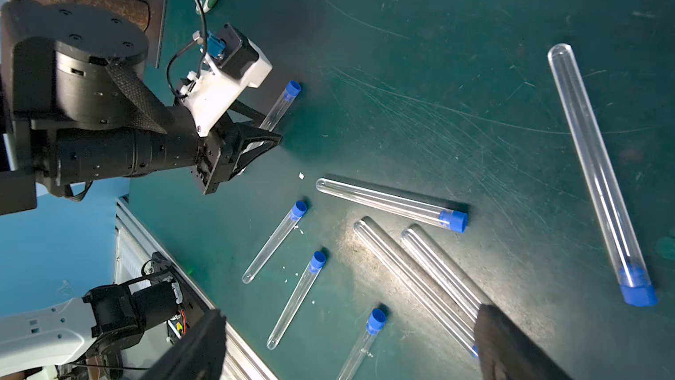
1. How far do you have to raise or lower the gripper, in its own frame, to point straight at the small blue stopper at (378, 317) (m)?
down 0.175 metres
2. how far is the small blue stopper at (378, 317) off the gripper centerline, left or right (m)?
right 0.032 metres
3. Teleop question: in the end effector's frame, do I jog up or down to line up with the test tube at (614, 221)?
down
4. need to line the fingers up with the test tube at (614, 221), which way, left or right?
right
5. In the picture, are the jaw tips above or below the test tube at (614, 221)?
below
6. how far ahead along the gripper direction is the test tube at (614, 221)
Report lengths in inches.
around 3.7 inches
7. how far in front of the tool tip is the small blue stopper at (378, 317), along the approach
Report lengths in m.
around 0.137 metres
